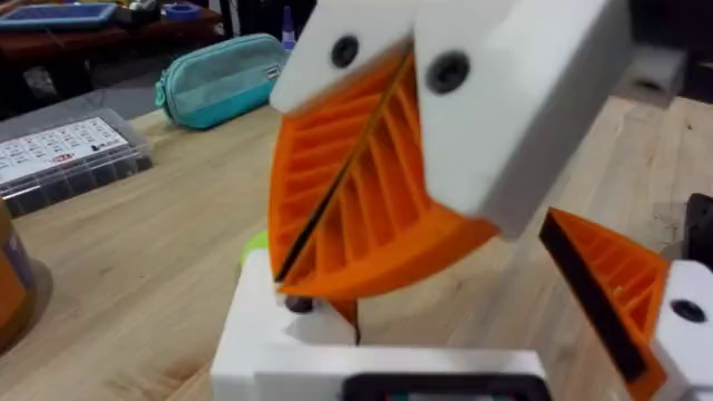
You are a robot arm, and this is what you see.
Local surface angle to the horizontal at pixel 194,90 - 69 degrees
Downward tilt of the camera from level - 37 degrees
